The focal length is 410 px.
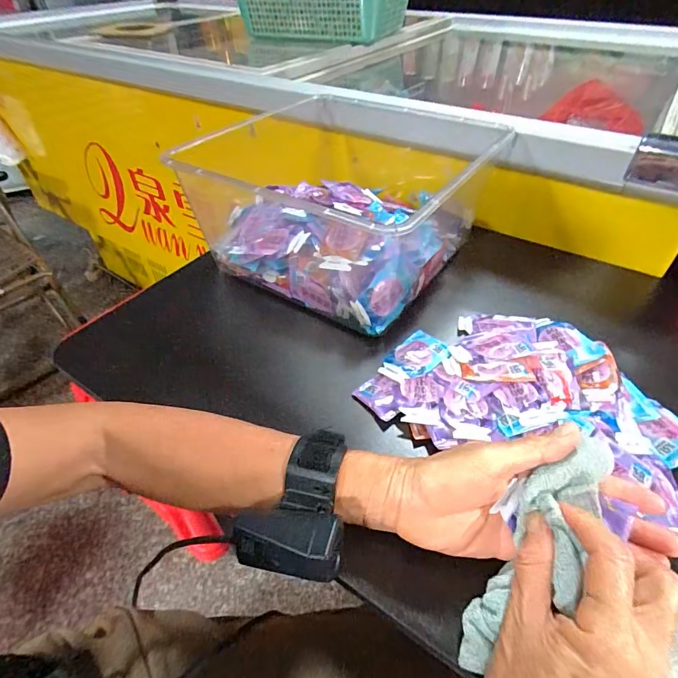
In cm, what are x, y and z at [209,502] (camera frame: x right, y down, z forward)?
(-9.1, 11.6, 28.8)

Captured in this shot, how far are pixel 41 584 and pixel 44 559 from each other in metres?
0.056

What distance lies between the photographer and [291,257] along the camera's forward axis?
0.453 meters

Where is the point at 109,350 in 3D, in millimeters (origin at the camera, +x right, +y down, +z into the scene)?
(-253, 13, 451)

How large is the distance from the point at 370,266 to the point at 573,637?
31.7 cm

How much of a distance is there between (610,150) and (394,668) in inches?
21.91

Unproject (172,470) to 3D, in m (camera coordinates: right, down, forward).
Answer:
(-0.118, 0.093, 0.289)

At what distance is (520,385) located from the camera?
1.224 ft

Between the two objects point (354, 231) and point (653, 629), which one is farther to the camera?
point (354, 231)

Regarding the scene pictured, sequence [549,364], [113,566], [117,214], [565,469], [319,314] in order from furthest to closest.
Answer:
[117,214] > [113,566] > [319,314] > [549,364] > [565,469]

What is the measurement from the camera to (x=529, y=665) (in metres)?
0.198

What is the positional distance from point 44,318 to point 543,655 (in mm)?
1660

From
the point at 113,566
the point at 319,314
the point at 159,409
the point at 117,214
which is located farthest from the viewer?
the point at 117,214

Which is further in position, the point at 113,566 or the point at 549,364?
the point at 113,566

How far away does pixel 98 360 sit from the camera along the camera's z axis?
1.448 feet

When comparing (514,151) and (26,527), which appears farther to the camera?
(26,527)

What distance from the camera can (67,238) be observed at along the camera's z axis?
1941 mm

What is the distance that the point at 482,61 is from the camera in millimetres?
1794

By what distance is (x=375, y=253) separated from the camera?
16.37 inches

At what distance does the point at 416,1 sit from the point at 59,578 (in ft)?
6.418

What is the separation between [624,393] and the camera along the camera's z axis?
1.209 ft

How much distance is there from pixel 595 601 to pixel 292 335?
13.55 inches

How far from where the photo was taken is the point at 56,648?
365 mm
